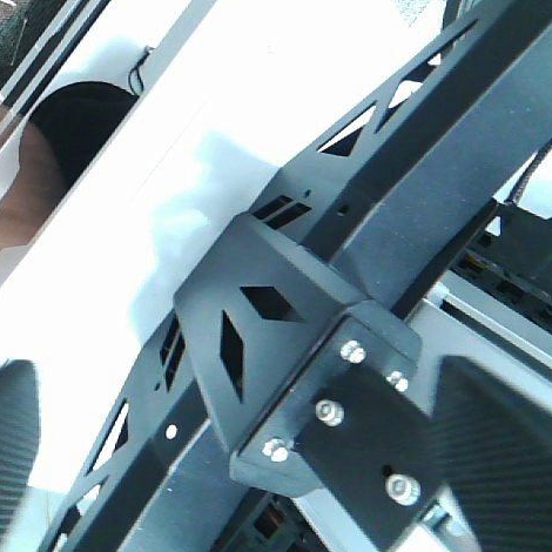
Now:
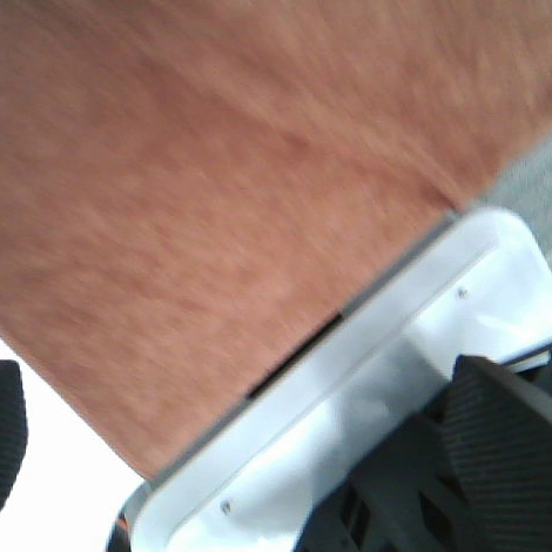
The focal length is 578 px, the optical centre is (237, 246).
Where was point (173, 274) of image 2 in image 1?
out of view
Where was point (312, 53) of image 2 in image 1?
out of view
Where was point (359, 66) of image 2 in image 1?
out of view
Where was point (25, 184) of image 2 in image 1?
out of view
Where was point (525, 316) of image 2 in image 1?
[361, 72]
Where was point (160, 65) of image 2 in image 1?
out of view
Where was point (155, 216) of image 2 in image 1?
out of view
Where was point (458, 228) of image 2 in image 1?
out of view
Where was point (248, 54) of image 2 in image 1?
out of view
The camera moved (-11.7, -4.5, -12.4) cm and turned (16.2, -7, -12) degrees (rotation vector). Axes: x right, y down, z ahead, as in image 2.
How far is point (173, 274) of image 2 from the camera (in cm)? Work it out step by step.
In image 1: out of view, so can't triangulate
Depth by eye ≈ 26.1 cm
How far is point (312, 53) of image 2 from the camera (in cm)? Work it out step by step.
In image 1: out of view, so can't triangulate
Depth by eye ≈ 25.2 cm
